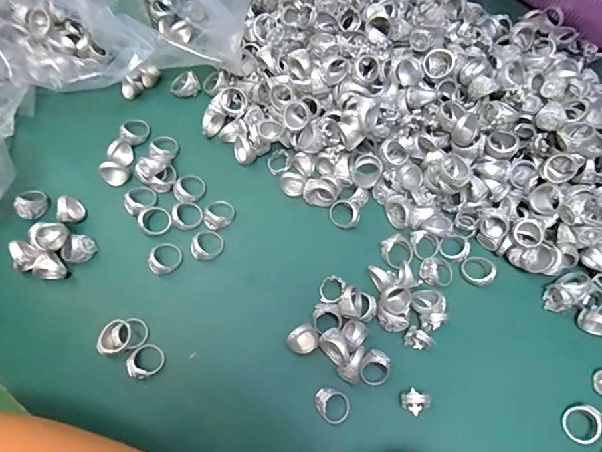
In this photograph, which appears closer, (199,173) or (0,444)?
(0,444)

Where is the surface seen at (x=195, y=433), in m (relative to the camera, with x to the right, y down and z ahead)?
(-0.079, 0.157, 0.334)

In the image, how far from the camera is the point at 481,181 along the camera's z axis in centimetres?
38.4

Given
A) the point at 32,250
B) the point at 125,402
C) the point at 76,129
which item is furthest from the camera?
the point at 76,129

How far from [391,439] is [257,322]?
0.139 m

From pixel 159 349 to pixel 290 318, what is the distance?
108 millimetres

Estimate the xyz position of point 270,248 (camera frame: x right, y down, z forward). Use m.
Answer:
(-0.028, 0.020, 0.398)

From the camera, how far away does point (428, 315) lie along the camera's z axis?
0.363 m

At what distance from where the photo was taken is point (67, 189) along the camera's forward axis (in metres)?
0.405

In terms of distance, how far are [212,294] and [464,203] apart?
0.777 feet

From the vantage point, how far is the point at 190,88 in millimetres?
446

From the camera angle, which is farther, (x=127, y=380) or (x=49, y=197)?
(x=49, y=197)

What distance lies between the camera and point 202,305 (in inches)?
14.79

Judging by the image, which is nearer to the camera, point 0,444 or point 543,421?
point 0,444

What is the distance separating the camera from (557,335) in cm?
37.6

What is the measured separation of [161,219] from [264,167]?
4.23 inches

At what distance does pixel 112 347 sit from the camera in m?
0.345

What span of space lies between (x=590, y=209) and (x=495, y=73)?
139mm

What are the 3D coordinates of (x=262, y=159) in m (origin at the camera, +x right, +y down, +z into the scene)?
(-0.037, -0.065, 0.428)

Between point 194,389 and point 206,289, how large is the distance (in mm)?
81

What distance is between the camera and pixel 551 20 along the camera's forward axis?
1.624 feet

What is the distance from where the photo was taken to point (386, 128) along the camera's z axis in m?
0.403

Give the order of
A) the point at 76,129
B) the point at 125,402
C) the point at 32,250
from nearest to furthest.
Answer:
1. the point at 125,402
2. the point at 32,250
3. the point at 76,129
